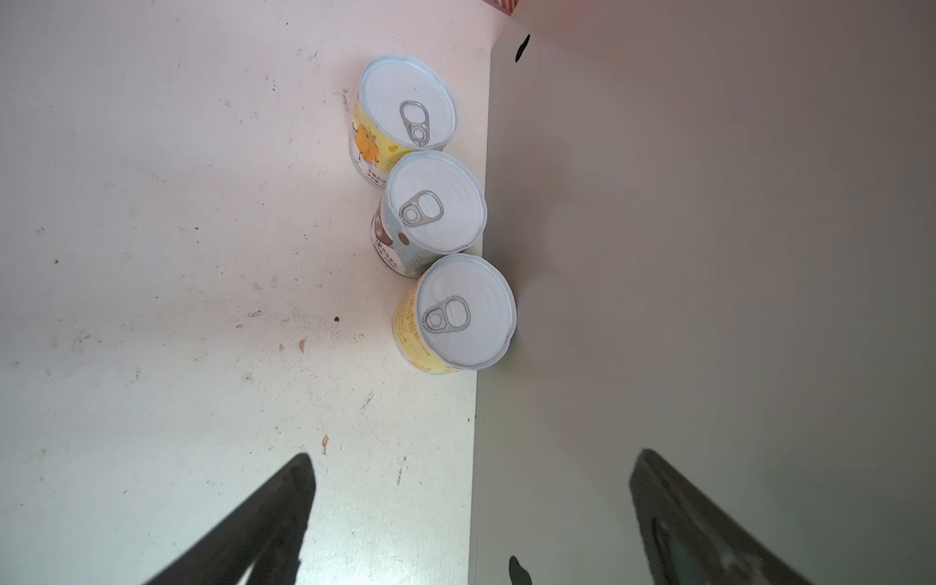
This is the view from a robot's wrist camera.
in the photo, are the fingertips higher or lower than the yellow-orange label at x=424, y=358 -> lower
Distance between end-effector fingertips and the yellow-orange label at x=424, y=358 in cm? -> 13.6 cm
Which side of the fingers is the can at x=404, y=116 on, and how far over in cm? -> 4.5 cm left
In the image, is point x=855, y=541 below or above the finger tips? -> below
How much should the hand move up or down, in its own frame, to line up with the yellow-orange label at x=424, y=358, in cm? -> 5.5 cm down
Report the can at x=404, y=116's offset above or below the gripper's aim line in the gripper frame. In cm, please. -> 8.5 cm up
